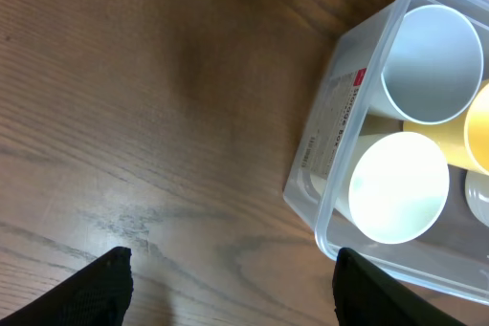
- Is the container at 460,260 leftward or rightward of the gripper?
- right
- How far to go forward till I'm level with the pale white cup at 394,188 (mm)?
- 111 millimetres
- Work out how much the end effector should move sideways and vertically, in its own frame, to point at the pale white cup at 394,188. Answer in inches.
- 4.5 inches to the right, 1.7 inches down
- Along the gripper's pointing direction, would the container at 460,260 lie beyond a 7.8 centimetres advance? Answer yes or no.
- yes
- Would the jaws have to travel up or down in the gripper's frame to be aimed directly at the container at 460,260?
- down
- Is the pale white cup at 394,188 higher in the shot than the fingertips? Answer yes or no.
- yes
